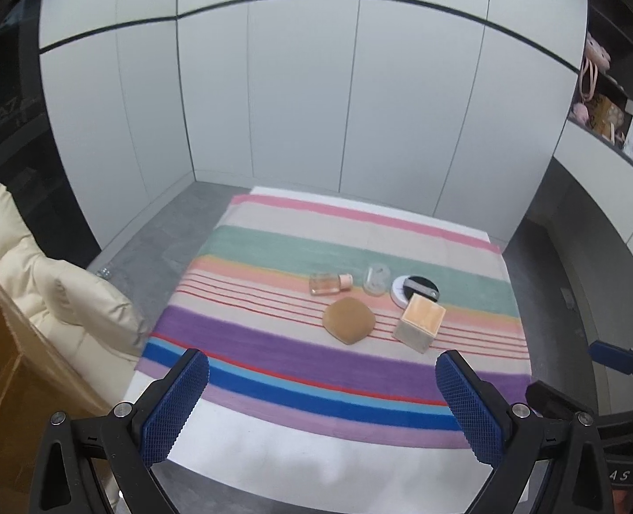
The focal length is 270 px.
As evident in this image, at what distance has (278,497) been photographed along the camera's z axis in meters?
0.20

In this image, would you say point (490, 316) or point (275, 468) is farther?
point (490, 316)

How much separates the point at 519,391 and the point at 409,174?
3.367ft

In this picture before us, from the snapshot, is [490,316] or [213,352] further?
[490,316]

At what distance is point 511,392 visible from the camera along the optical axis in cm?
27.7

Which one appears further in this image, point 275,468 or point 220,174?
point 220,174

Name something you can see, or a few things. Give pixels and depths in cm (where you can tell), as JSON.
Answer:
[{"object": "striped cloth", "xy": [279, 351], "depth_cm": 32.7}, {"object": "bottle", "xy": [328, 283], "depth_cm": 39.0}, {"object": "carton", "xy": [1, 373]}, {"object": "box", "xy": [420, 323], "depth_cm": 31.3}, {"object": "white bench", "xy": [279, 457], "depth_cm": 23.2}, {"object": "clear jar", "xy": [376, 280]}]

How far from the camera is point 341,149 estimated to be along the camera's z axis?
45.98 inches

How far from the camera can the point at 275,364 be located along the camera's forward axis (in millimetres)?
313

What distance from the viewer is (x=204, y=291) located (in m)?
0.39

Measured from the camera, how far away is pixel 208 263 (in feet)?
1.41

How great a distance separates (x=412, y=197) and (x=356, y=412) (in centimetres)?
111.3

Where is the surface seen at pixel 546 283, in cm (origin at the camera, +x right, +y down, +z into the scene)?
(123.1, 11.5, 106.9)

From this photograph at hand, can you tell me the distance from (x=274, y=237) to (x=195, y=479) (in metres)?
0.66

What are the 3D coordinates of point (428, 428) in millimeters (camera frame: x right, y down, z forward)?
(133, 200, 255)

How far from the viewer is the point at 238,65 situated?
1.01m

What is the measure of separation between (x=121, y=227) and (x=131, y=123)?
20.98 inches

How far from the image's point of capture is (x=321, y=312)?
37.4cm
